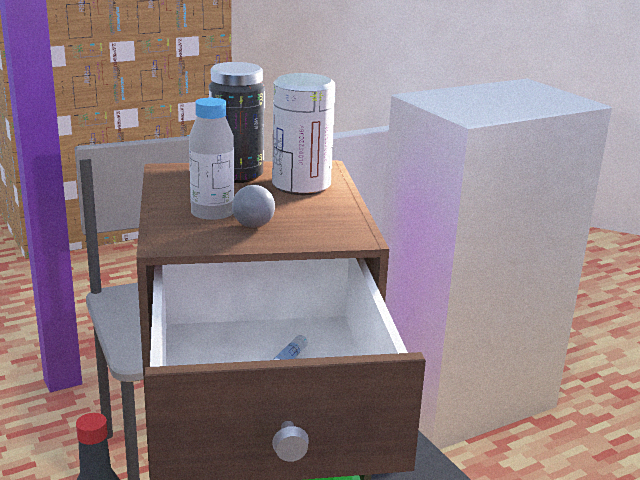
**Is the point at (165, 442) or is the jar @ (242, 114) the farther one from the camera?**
the jar @ (242, 114)

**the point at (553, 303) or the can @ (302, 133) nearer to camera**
the can @ (302, 133)

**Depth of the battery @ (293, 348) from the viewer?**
839 mm

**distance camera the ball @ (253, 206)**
819 mm

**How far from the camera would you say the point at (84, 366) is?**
2685 mm

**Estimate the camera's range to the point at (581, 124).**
2151 mm

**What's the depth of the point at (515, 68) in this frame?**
3733 mm

